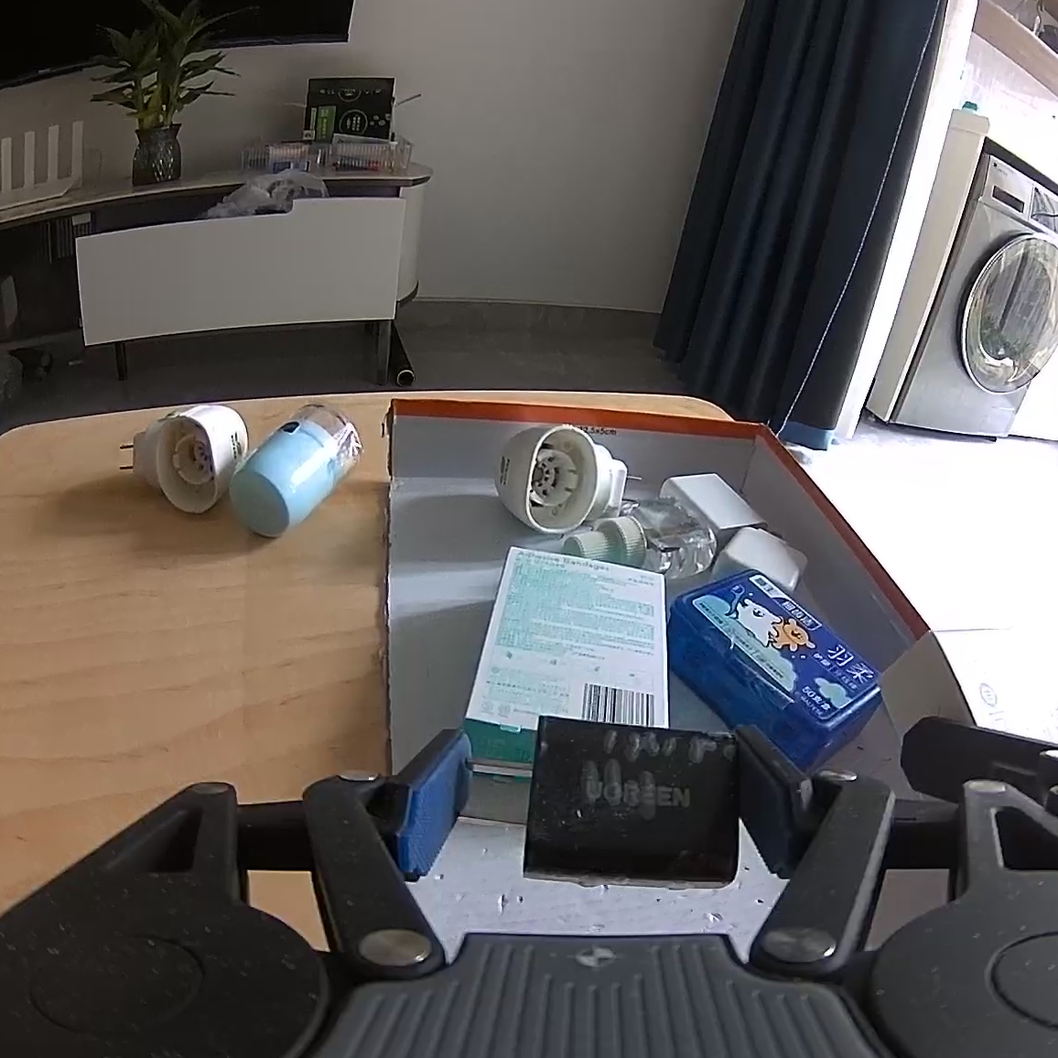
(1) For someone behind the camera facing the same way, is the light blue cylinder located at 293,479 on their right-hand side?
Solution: No.
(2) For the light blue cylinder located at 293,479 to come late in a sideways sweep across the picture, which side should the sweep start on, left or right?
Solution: Right.
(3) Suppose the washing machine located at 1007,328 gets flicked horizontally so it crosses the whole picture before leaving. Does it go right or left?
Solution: Left.
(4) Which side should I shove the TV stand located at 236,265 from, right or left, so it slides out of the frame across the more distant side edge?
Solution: Left.
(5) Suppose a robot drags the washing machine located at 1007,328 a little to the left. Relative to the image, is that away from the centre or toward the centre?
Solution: Toward the centre.
